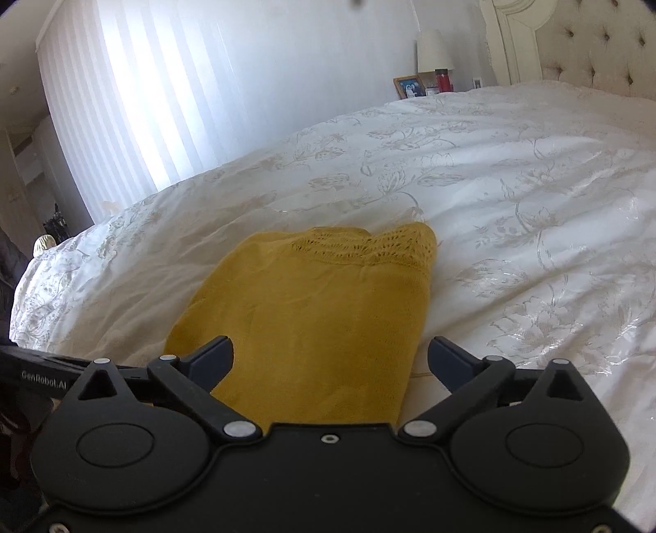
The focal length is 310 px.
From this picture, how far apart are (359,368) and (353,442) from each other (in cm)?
12.6

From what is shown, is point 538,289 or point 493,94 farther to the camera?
point 493,94

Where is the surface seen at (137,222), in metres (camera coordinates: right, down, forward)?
(-0.438, -0.112, 0.587)

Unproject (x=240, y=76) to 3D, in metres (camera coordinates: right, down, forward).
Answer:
(-0.429, -0.914, 1.182)

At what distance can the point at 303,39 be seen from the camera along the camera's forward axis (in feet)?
3.899

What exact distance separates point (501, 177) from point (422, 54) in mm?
1385

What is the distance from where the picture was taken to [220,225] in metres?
0.454

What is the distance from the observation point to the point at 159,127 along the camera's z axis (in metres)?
1.165

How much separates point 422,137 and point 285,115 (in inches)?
41.12

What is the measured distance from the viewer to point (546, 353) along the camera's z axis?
0.525 feet

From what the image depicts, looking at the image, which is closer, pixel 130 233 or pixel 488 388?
pixel 488 388

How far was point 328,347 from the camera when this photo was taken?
0.197 metres

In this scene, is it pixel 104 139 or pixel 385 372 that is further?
pixel 104 139

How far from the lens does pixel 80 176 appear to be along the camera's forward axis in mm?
1417

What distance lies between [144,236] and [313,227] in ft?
1.273

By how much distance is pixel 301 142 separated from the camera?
684 millimetres

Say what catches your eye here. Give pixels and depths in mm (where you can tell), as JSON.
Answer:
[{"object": "garment", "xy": [320, 311]}, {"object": "lamp", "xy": [434, 51], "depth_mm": 1198}, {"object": "red bottle", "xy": [443, 80], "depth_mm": 1100}, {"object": "embroidered bedspread", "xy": [512, 197], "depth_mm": 299}]

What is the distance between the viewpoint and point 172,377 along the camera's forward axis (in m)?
0.075
